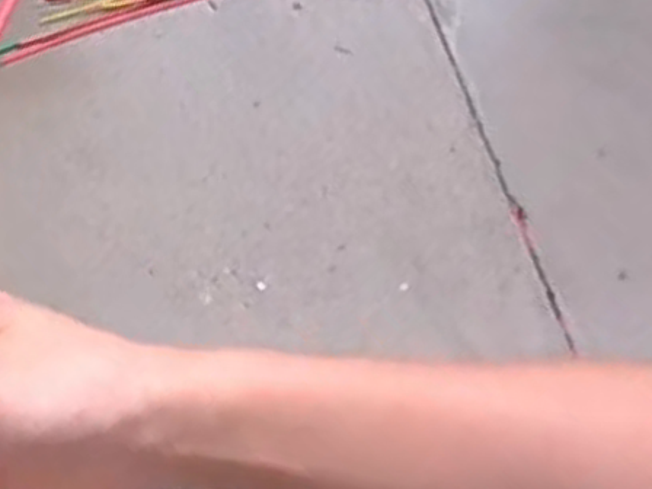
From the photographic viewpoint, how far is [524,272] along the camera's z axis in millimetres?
1163

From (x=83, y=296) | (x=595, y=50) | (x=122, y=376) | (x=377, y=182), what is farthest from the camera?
(x=595, y=50)

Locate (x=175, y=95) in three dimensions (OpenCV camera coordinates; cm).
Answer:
(-19.9, -19.8, 130.0)

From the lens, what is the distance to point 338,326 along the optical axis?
109.4 cm

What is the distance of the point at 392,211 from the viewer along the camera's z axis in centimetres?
118.7

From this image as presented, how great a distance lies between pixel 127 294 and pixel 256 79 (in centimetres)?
39.1

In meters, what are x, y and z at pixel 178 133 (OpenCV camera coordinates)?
(-0.188, -0.142, 1.251)

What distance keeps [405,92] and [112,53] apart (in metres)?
0.403

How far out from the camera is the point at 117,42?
135.4 cm

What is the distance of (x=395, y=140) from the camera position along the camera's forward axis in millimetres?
1267

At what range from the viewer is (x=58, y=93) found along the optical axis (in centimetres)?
128.1

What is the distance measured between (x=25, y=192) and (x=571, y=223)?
2.149ft

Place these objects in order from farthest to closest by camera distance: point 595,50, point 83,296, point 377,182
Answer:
point 595,50 > point 377,182 > point 83,296

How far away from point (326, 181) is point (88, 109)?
0.333 m

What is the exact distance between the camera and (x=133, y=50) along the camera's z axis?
1348mm

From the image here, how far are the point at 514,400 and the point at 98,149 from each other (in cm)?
96.7

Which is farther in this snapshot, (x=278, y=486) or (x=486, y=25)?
(x=486, y=25)

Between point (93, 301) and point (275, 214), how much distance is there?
0.806ft

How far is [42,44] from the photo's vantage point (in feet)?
4.302

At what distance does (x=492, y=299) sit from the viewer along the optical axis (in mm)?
1135

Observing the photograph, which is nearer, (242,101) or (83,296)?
(83,296)

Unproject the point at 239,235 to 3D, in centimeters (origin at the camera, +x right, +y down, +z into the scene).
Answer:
(-10.1, -1.1, 115.6)
